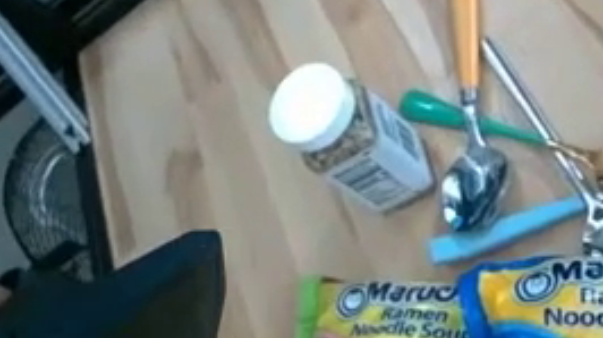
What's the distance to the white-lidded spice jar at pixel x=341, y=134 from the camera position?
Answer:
It's 37.2 cm away.
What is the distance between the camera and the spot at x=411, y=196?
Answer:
It's roughly 43.1 cm from the lens.
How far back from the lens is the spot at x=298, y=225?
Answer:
Close to 48.8 cm.
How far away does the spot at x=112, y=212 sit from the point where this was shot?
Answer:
The depth is 60.4 cm.
